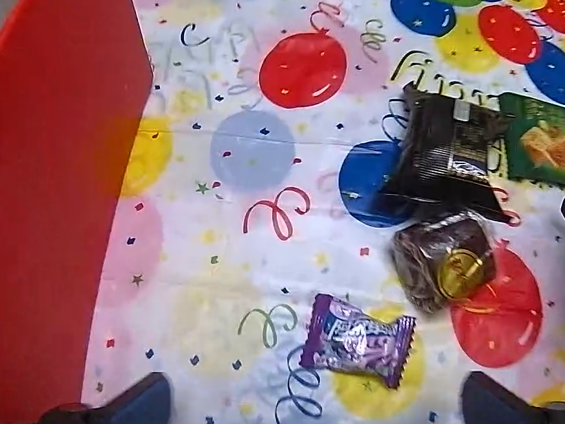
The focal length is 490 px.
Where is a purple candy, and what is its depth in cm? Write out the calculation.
Position in the image: (356, 341)
Opposite edges: (307, 329), (409, 353)
Span in pixels = √((409 − 307)² + (353 − 329)²) = 105 px
Real span ≈ 4.1 cm
Depth = focal length × real span / span in pixels = 490 × 4.1 / 105 = 19.1 cm
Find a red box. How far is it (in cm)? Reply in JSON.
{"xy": [19, 192], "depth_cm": 12.1}
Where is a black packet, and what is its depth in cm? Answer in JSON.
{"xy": [452, 153], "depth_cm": 19.0}
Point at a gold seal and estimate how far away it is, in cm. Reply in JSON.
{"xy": [449, 266], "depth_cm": 17.8}
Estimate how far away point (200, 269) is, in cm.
19.4
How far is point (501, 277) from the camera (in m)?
0.203
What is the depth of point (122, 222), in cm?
19.8
